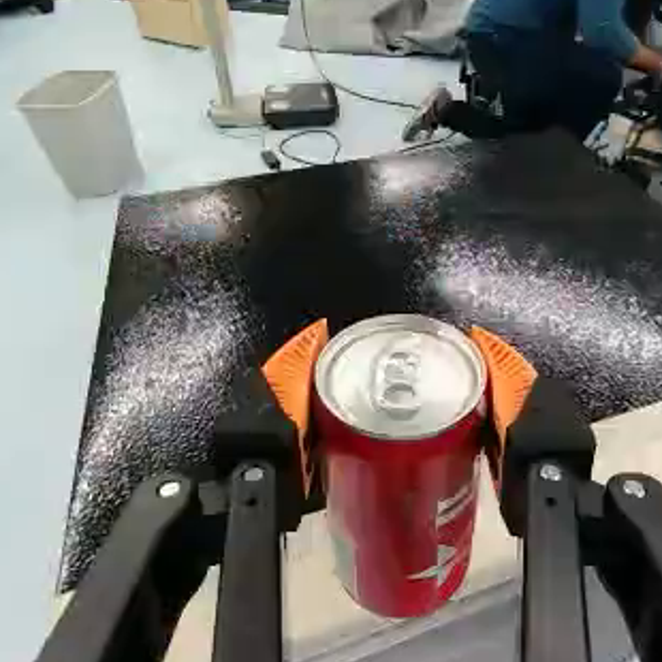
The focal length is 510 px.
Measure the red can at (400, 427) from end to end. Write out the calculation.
Actual size ≈ 11.8 cm
Endpoints: (400, 314), (400, 616)
Size in the image = 616 - 314 = 302 px
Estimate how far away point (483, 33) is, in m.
1.75
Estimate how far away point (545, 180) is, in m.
0.50
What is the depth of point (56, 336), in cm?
140.5
